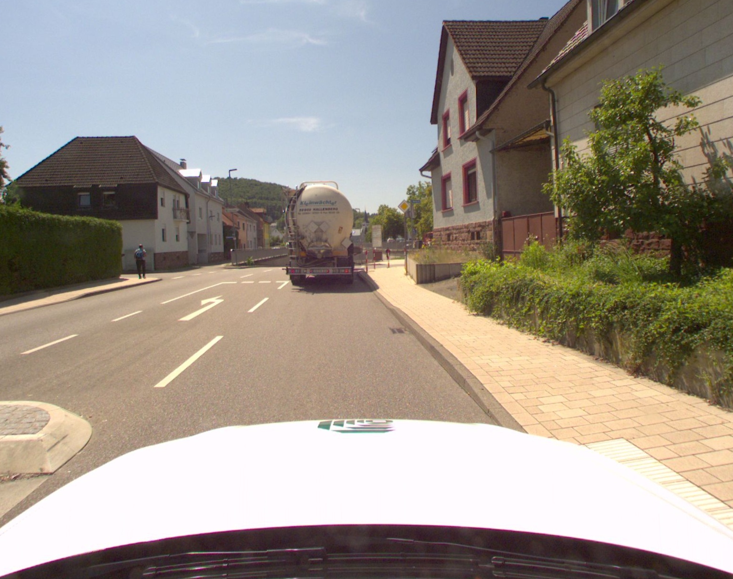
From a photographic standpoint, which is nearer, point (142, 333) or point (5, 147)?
point (142, 333)

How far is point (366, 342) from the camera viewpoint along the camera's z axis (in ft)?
24.5

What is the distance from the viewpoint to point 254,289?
17050 millimetres

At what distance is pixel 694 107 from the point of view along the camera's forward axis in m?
7.15

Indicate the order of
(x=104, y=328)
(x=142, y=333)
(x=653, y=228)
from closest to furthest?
(x=653, y=228)
(x=142, y=333)
(x=104, y=328)

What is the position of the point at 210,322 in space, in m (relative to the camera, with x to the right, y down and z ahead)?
(-3.26, 0.66, 9.54)

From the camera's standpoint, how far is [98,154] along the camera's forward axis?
3647cm

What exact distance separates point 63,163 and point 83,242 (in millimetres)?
23646

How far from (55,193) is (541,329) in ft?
127

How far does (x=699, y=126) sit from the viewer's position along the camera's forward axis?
23.6ft

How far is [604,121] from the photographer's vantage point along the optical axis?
7.52 meters

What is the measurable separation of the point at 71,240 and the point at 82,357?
12.7 metres

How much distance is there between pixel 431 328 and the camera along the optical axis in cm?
780

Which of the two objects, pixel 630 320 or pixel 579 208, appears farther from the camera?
pixel 579 208

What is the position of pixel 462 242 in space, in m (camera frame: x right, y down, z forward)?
(4.06, -2.06, 19.82)

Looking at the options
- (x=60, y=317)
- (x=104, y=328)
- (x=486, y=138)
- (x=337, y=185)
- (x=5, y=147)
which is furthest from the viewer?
(x=5, y=147)

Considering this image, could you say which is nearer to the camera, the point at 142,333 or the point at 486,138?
the point at 142,333

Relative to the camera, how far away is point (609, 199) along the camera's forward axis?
729cm

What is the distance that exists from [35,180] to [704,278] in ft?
137

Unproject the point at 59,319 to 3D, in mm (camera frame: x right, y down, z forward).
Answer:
(-6900, 655, 10154)

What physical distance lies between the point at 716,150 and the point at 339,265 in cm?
1123

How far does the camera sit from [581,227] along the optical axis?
26.3 ft

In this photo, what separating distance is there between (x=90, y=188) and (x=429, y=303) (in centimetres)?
3344
